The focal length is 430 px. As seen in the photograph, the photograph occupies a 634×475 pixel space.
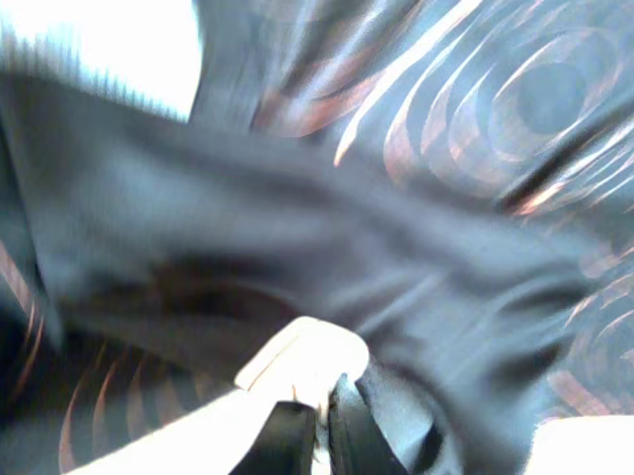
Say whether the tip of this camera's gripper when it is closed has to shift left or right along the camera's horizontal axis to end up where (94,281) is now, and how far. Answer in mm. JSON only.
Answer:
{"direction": "left", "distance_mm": 72}

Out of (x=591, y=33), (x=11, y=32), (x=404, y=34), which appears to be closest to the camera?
(x=11, y=32)

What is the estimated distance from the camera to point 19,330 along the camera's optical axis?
0.13 meters

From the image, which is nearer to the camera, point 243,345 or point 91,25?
point 91,25

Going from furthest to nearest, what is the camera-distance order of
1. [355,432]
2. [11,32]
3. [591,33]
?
[591,33], [11,32], [355,432]

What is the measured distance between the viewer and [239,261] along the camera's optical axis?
14.9cm

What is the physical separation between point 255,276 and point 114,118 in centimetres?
6.7

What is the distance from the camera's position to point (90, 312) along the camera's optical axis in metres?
0.14

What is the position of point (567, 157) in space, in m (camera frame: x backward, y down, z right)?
(-0.171, -0.032, 0.101)

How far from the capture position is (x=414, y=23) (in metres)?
0.14

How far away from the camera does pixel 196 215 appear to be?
0.14 metres

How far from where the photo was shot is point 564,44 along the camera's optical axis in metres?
0.15

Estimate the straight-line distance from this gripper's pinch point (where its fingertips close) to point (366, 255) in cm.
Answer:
7.5

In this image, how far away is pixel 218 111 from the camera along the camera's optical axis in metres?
0.13

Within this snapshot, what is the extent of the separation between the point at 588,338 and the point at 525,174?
0.344 ft

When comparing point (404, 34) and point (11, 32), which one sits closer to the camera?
point (11, 32)

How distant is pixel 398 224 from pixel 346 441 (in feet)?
0.35

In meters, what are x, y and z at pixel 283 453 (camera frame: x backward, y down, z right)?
(-0.059, 0.030, -0.005)

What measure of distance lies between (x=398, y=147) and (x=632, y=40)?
0.11m

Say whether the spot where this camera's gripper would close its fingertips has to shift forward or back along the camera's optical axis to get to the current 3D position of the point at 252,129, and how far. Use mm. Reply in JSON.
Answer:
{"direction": "forward", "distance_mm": 36}

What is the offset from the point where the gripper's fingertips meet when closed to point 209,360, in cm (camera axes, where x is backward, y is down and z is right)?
(-5.8, 1.0, -3.9)

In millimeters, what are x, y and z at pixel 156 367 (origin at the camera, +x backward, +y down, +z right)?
(-149, 45, -56)

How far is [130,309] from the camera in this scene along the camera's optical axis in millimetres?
144

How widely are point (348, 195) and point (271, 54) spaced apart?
0.05 m

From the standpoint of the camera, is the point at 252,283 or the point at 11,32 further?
the point at 252,283

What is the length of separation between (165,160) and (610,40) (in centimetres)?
16.8

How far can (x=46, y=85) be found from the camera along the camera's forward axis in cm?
11.3
